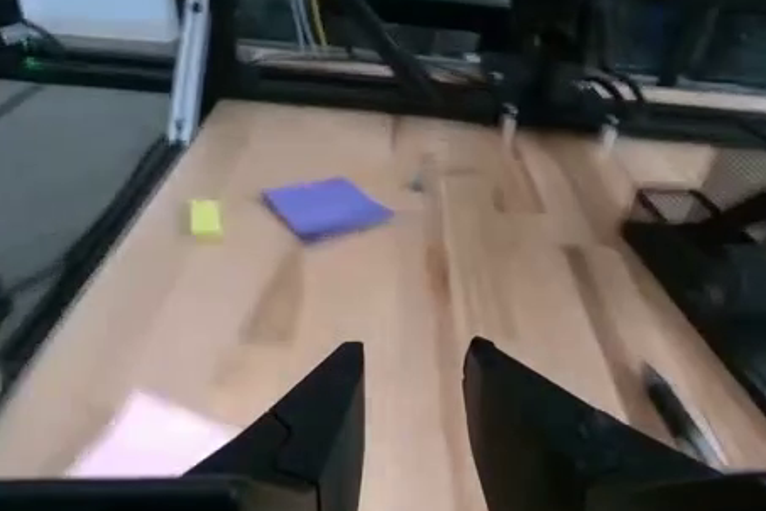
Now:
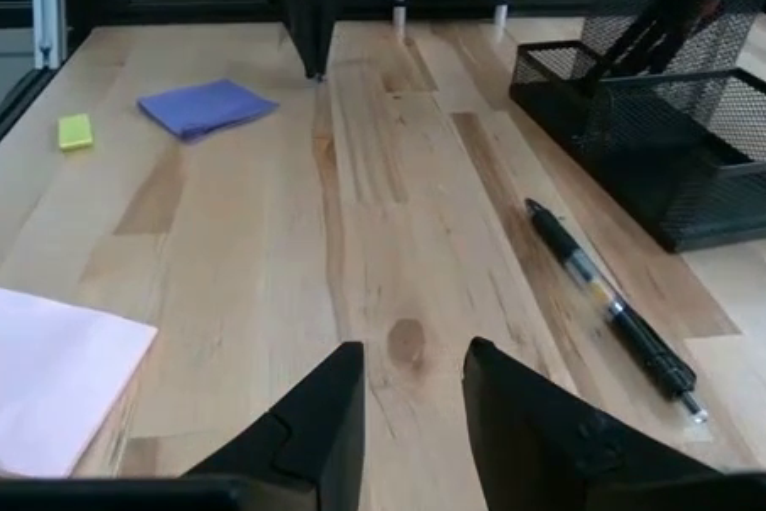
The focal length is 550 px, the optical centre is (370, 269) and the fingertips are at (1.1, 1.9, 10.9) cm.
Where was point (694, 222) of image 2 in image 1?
out of view
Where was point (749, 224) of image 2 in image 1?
out of view
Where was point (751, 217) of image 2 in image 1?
out of view
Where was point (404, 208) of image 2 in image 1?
[516, 351]
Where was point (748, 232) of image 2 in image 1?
out of view
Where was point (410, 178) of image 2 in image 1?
[520, 313]
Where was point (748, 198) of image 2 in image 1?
out of view
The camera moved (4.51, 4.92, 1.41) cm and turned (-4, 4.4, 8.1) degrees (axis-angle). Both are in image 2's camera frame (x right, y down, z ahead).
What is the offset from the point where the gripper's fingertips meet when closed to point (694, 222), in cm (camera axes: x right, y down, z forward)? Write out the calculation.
Same point in image 1: out of view, so can't triangulate
Estimated depth ≈ 27.7 cm
Right of the camera = (x − centre x) × depth / focal length = (694 − 370) × 27.7 / 550 = 16.3 cm
Down from the camera = (y − centre y) × depth / focal length = (222 − 269) × 27.7 / 550 = -2.4 cm
From the fingertips = (right, down, depth) − fingertips = (16.3, -2.4, 27.7) − (1.1, 1.9, 10.9) = (15.2, -4.3, 16.8) cm
Between the fingers? no
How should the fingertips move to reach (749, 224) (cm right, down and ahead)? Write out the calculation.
Same point in image 1: out of view, so can't triangulate
Estimated depth ≈ 28.5 cm
Right of the camera ≈ 19.9 cm
Down from the camera ≈ -2.4 cm
From the fingertips = (right, down, depth) − fingertips = (19.9, -2.4, 28.5) − (1.1, 1.9, 10.9) = (18.8, -4.3, 17.6) cm
Between the fingers? no
